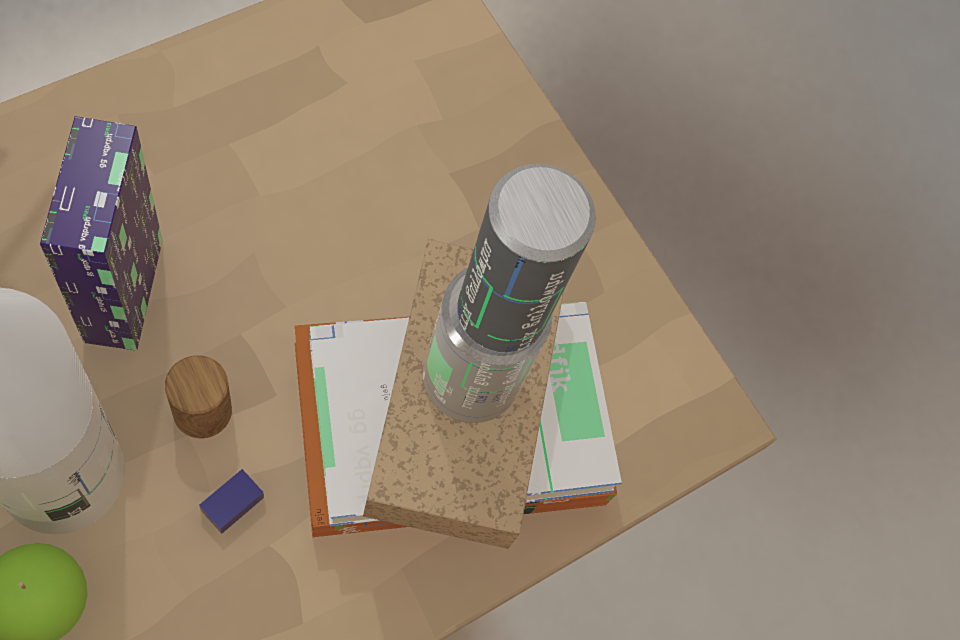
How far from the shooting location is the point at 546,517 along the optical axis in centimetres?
91.3

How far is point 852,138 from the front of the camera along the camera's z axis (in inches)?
76.67

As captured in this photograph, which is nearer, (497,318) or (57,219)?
(497,318)

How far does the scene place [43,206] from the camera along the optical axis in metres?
0.949

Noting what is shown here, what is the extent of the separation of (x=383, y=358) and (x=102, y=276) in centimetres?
20.3

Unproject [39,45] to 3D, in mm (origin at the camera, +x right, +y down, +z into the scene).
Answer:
(-649, -404, 1807)

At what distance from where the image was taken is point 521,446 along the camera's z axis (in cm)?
81.7

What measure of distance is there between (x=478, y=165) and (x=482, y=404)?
0.300 meters

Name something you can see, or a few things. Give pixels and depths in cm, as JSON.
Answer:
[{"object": "box", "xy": [103, 233], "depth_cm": 76.2}, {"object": "can", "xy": [524, 256], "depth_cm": 58.7}]

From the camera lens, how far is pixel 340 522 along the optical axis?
852 mm

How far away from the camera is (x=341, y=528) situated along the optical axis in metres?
0.868

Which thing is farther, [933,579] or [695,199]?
[695,199]

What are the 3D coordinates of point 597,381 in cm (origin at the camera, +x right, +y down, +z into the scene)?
(8.6, 4.5, 89.5)

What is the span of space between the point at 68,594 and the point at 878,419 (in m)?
1.288

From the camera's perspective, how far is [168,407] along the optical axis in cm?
90.4

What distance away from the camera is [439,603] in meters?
0.878

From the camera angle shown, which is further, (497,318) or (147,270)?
(147,270)

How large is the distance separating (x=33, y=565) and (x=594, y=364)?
0.407 metres
